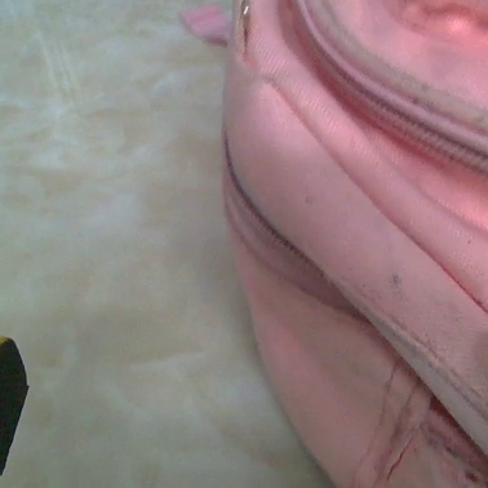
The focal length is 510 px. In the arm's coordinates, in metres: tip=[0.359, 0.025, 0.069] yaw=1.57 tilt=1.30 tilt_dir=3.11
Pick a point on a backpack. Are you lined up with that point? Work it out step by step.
Backpack: at (435, 284)
Going straight down, the gripper lands at: (266, 479)
Error right in the image ≈ 0.032 m
Error up in the image ≈ 0.020 m
Image right, in the arm's axes = (cos(yaw), sin(yaw)) = (cos(1.57), sin(1.57)) = (0.001, 1.000)
Image up, in the arm's axes = (-sin(yaw), cos(yaw)) = (-1.000, 0.001)
Move = error right × image right + error up × image up = 0.032 × (0.001, 1.000) + 0.020 × (-1.000, 0.001) = (-0.020, 0.032) m
New position = tip + move = (0.359, 0.025) + (-0.020, 0.032) = (0.339, 0.057) m
Length of the move = √((-0.020)² + 0.032²) = 0.038 m
Lined up (within 0.02 m)? 0.038 ≥ 0.02, so no
